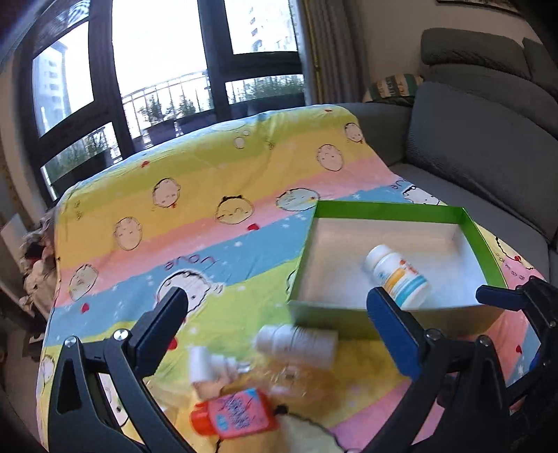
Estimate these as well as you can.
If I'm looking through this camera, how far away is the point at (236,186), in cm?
53.3 cm
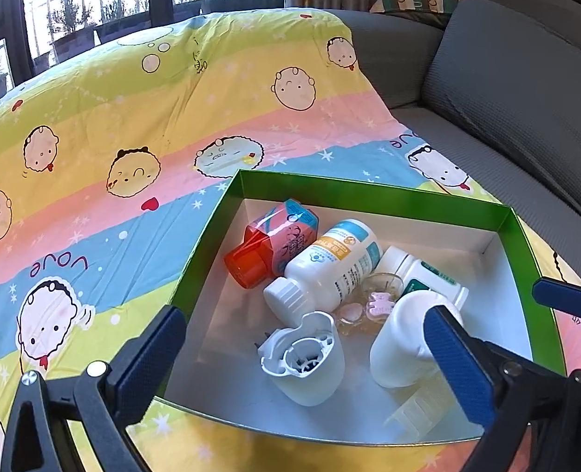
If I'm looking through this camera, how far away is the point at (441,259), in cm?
26.5 cm
